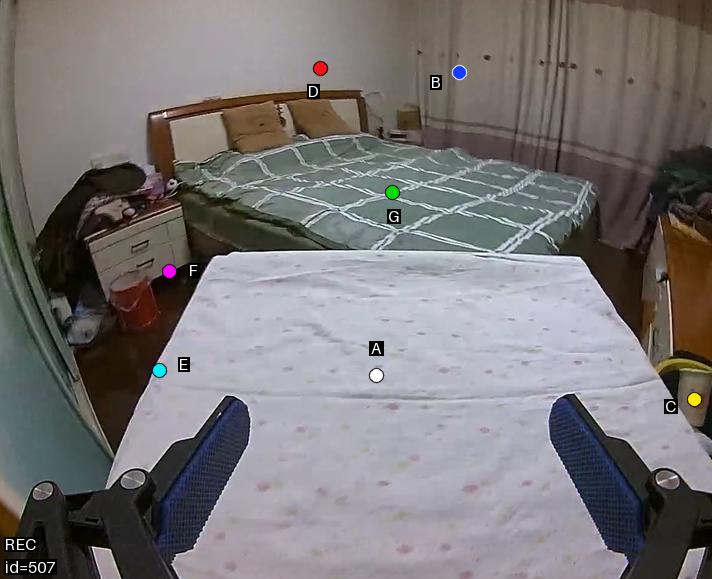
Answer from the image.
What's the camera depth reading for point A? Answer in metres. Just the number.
0.39

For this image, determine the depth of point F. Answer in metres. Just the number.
1.97

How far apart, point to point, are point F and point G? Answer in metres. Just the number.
1.35

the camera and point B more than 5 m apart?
no

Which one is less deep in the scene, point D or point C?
point C

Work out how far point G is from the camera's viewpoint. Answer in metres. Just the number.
1.65

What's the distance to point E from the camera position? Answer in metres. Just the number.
0.39

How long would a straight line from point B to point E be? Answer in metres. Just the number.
3.59

